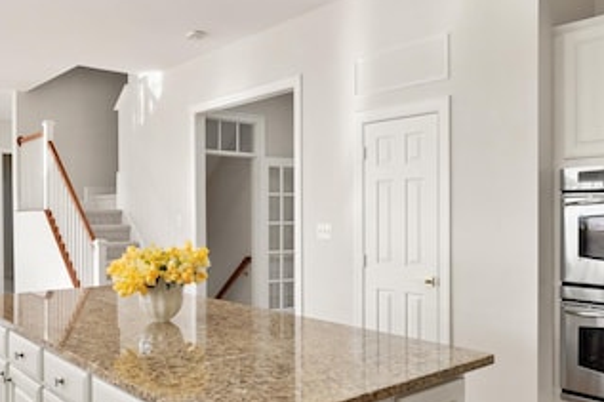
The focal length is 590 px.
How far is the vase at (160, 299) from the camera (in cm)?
248.6
